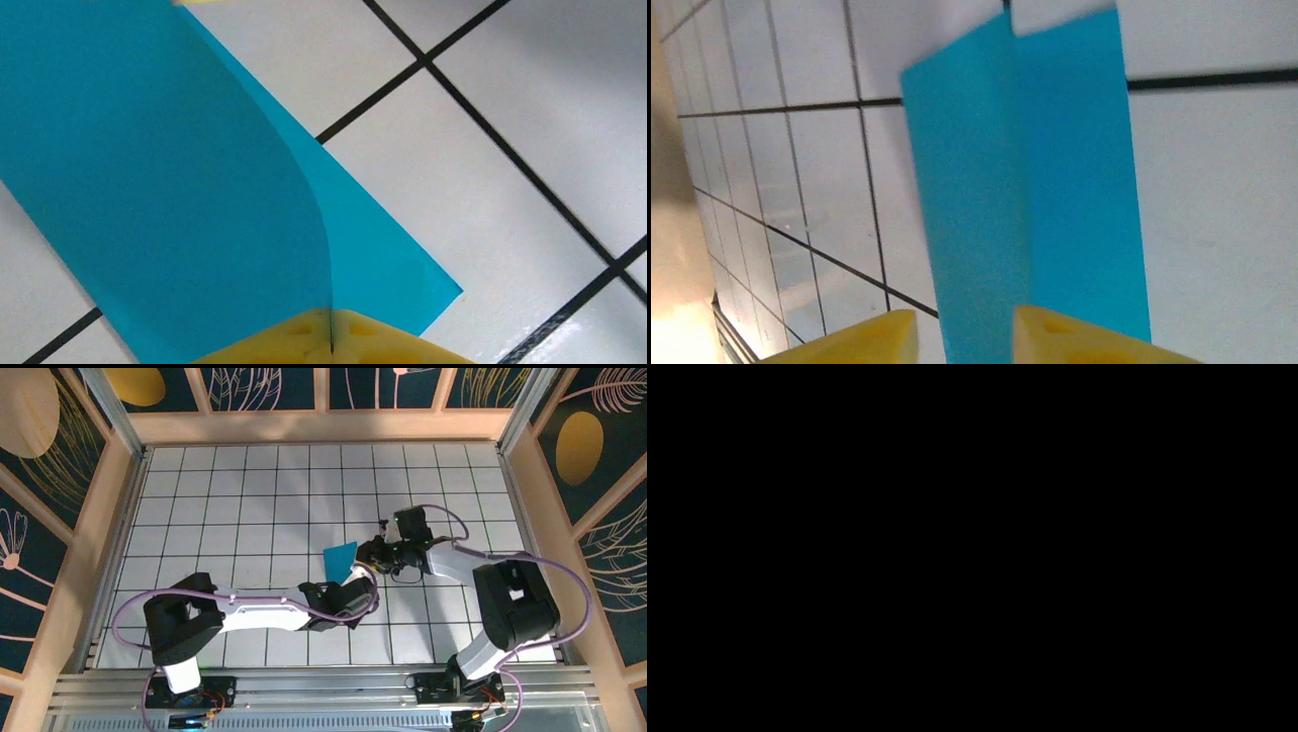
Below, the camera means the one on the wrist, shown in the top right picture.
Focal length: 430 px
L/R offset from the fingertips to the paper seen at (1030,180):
Right by 0.9in
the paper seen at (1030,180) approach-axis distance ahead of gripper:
2.2in
